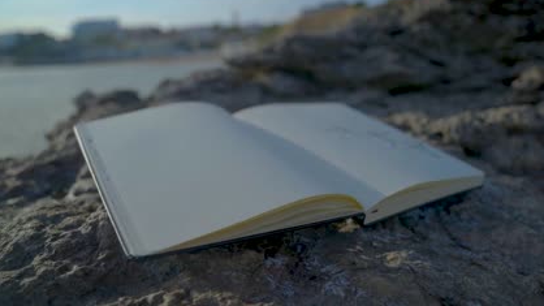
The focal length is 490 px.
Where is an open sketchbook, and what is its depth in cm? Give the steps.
Pixel: (255, 172)
Opposite edges: (95, 176), (474, 168)
Span in pixels = sqrt((474 - 95)**2 + (176 - 168)**2) = 379 px
Actual span ~ 26.5 cm
Depth = focal length * actual span / span in pixels = 490 * 26.5 / 379 = 34.3 cm
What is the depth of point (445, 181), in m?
0.354
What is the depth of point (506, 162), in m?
0.470
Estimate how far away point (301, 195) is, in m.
0.295
